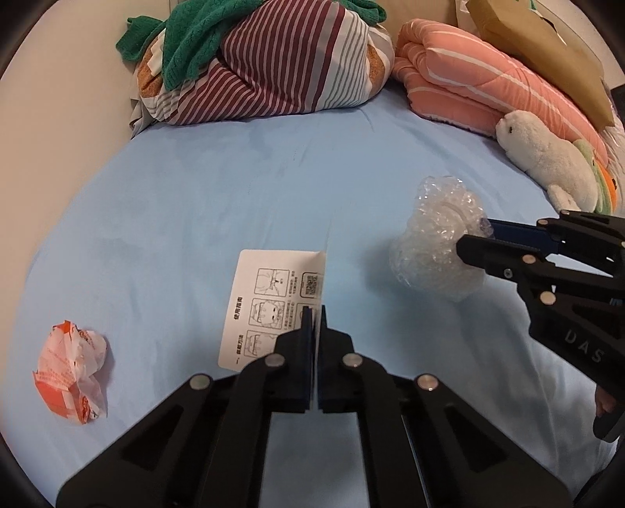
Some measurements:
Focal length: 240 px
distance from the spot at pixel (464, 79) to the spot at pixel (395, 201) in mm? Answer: approx. 295 mm
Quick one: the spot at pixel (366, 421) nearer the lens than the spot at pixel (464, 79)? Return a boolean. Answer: true
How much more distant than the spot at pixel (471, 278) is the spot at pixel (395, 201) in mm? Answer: approx. 102 mm
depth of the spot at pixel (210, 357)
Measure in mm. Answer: approx. 142 mm
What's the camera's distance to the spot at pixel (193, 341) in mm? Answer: approx. 148 mm
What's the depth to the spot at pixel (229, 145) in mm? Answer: approx. 304 mm
